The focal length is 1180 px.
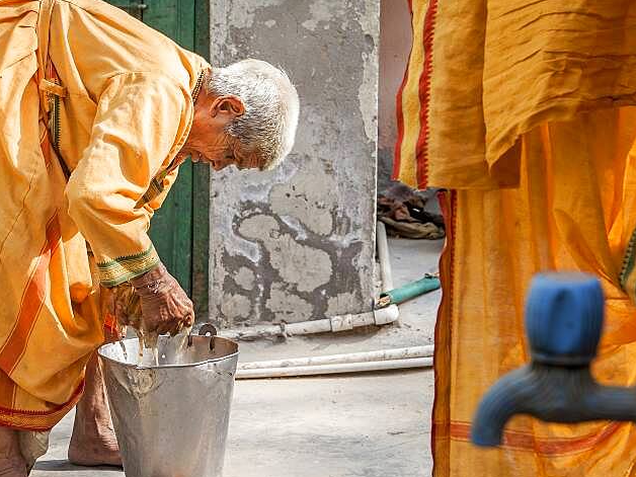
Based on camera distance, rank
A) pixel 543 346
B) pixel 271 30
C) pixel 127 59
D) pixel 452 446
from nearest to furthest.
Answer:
pixel 543 346 → pixel 452 446 → pixel 127 59 → pixel 271 30

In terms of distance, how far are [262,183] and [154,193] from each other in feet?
6.76

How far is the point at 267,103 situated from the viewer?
3608mm

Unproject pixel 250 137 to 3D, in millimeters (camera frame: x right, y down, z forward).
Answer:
(-206, -309, 3613)

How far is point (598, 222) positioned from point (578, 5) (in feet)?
1.23

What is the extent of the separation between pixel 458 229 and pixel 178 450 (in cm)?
171

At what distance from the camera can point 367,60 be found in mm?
5746

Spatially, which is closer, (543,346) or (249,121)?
(543,346)

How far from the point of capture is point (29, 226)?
3.47 metres

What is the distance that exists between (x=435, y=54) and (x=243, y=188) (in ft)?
12.2

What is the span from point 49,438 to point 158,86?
1601mm

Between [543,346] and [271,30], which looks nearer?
[543,346]

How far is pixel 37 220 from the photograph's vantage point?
3.48 m

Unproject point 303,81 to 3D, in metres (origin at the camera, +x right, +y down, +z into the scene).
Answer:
(-0.07, -0.76, 5.74)

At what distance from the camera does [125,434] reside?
3.69 meters

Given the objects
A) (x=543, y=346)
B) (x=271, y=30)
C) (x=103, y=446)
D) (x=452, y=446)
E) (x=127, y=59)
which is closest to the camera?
(x=543, y=346)

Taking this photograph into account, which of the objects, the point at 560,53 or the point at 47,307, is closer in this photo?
the point at 560,53

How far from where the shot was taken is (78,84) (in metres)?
3.45

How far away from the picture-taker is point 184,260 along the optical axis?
602cm

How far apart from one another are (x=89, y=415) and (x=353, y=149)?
222 centimetres

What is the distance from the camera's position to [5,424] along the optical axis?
3598mm

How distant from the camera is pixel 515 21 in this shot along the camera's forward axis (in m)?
1.96

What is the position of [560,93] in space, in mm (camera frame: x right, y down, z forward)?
(381, -228, 1882)
